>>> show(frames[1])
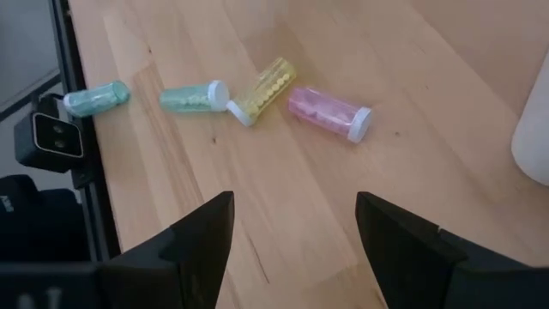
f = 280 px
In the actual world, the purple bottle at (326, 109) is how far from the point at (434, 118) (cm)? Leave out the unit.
8.0
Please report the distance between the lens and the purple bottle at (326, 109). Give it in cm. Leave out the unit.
21.3
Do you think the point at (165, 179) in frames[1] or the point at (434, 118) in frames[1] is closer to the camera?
point at (434, 118) in frames[1]
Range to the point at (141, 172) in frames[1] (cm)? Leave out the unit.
27.1
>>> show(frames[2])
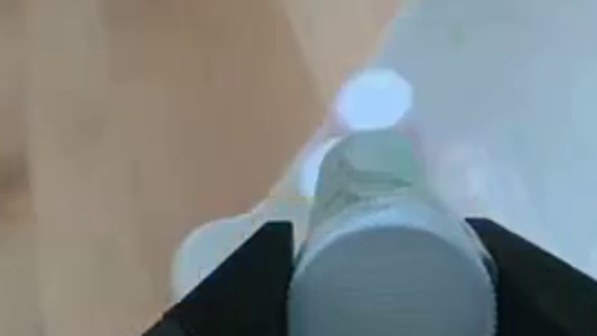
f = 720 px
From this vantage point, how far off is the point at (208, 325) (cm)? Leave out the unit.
7.2
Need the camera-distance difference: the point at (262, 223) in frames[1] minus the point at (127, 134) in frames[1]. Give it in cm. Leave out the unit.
-6.8
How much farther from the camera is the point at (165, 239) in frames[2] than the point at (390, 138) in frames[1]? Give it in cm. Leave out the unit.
10.4
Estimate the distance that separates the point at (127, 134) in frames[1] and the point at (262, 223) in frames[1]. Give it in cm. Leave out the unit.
17.7
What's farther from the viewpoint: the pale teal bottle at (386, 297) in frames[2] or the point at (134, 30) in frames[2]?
point at (134, 30) in frames[2]
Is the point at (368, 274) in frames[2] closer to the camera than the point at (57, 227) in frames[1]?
yes
